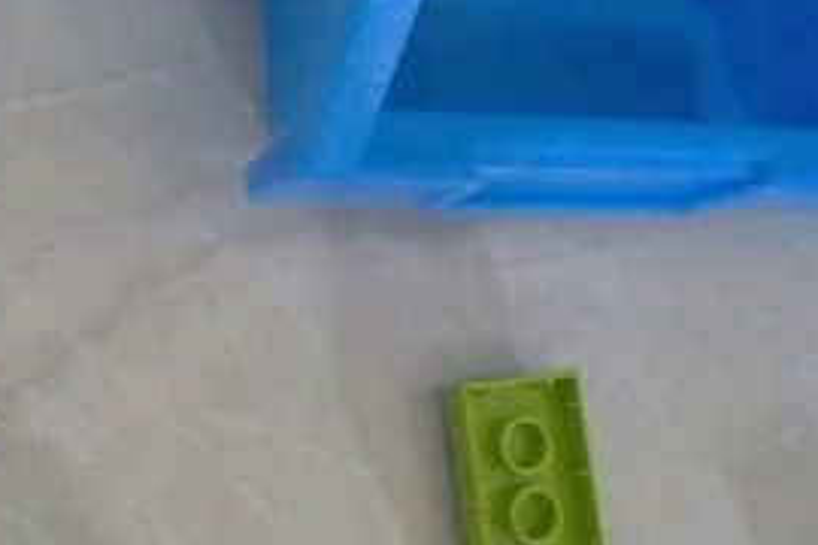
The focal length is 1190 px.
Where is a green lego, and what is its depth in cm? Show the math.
Position in the image: (531, 513)
Endpoints: (464, 530), (599, 511)
Apparent size = sqrt((599 - 464)^2 + (530 - 511)^2) = 136 px
Physical size: about 3.3 cm
Depth = focal length * physical size / apparent size = 1190 * 3.3 / 136 = 28.9 cm
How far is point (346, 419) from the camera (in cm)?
27.7
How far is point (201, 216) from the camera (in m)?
0.277
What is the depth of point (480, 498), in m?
0.272
